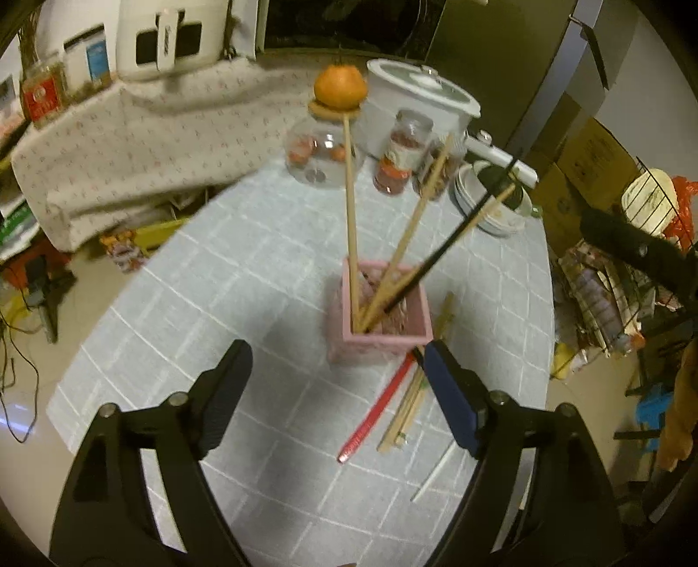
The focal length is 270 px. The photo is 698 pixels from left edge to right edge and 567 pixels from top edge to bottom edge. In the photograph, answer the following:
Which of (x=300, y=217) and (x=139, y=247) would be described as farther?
(x=139, y=247)

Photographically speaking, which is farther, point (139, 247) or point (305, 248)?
point (139, 247)

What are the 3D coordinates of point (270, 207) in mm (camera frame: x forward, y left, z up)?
(384, 99, 100)

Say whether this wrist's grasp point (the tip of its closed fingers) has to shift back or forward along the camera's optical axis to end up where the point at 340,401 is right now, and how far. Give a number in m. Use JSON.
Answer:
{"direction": "forward", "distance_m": 0.131}

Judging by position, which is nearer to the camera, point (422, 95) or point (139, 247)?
point (422, 95)

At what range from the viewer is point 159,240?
50.1 centimetres

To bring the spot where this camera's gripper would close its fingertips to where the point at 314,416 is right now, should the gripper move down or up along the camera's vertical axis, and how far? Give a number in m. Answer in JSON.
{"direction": "down", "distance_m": 0.111}

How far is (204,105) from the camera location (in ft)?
1.373

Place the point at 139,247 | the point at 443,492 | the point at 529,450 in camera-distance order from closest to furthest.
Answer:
the point at 443,492, the point at 529,450, the point at 139,247

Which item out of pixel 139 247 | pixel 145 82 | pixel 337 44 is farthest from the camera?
pixel 139 247

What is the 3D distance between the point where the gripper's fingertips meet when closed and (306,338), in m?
0.169

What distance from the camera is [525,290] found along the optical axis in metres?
0.401

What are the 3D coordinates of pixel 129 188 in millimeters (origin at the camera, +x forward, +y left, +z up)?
(421, 440, 183)

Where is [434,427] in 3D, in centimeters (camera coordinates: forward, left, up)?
(25.9, -11.3, -17.7)

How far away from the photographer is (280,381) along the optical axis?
0.856 feet

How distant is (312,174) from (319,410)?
340mm

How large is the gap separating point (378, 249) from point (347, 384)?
0.635ft

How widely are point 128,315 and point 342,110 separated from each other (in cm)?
40.4

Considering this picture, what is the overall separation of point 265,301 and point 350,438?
0.597 ft

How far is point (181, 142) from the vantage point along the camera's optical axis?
44.8cm

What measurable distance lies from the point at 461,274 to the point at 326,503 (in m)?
0.362

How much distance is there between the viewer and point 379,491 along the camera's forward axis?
21.2 cm

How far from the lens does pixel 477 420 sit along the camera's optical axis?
6.5 centimetres

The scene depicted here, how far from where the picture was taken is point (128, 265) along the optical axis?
1.671ft

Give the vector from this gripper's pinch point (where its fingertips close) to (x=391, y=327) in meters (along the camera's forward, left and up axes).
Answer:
(0.149, -0.058, -0.022)

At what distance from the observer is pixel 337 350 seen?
0.242 m

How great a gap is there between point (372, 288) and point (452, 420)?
7.43 inches
